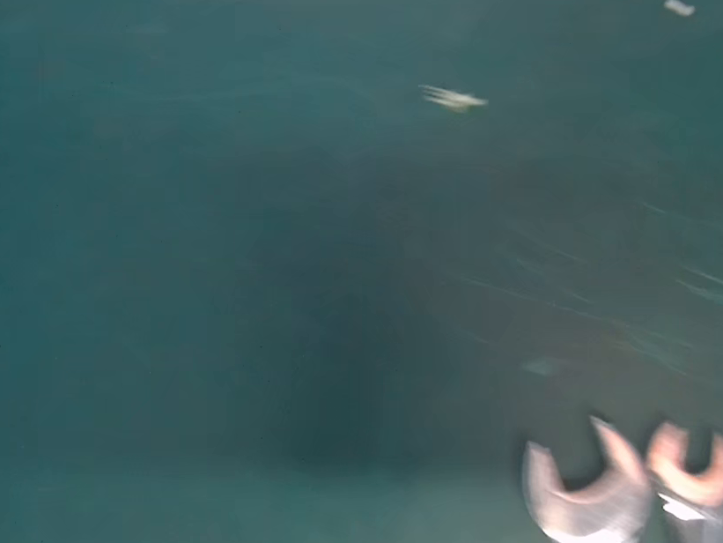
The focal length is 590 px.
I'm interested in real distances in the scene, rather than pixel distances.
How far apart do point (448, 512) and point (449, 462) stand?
1.4cm

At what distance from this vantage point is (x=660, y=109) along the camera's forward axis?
0.597ft

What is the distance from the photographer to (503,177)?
184mm

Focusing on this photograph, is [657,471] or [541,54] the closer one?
[657,471]

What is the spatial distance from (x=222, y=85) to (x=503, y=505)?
0.495 ft

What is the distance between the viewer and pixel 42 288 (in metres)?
0.194

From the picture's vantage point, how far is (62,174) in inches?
7.85

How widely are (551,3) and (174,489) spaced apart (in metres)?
0.185

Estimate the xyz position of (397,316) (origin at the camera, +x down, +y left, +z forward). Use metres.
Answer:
(0.013, -0.012, 0.181)

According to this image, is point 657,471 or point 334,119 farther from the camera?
point 334,119

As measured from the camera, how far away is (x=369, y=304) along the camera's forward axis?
0.183m

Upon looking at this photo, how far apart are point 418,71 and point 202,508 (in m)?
0.142

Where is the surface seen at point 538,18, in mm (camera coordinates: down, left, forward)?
(-77, -59, 191)

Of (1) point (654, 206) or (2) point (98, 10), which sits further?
(2) point (98, 10)

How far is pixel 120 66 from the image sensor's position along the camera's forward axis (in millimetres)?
203

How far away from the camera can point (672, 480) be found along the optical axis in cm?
16.5

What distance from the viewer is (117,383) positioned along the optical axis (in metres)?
0.187

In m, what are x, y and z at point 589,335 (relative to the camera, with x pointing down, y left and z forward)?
(0.019, -0.070, 0.174)

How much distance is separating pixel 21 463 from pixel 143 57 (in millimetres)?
123

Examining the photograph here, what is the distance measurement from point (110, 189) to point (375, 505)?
4.85 inches

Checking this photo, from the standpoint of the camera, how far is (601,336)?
0.174 metres
